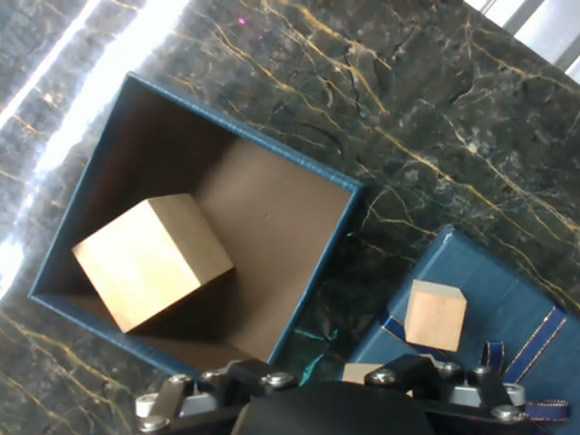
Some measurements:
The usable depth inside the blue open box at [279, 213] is 6.7 cm.
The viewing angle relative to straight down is 12 degrees.
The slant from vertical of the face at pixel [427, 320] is 87 degrees.
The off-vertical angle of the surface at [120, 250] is 89 degrees.
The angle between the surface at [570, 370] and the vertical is 89 degrees.
